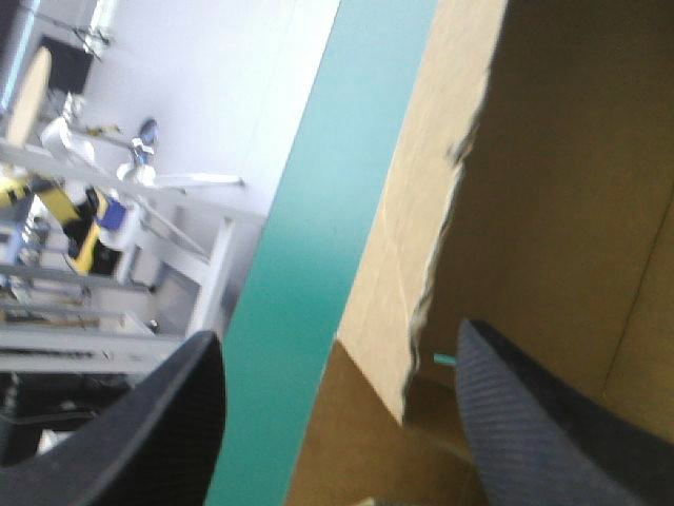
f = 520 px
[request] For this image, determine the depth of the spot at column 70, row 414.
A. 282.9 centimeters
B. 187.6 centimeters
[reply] A
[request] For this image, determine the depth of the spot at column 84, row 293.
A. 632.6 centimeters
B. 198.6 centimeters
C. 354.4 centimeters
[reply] C
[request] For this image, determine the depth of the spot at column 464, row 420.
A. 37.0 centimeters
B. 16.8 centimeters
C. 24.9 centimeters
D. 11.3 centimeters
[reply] D
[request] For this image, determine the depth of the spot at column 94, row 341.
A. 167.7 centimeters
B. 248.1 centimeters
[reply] B
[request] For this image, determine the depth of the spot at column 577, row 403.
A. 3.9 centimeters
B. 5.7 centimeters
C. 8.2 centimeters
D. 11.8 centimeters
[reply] C
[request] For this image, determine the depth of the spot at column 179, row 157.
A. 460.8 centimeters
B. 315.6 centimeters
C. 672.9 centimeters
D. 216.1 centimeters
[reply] B
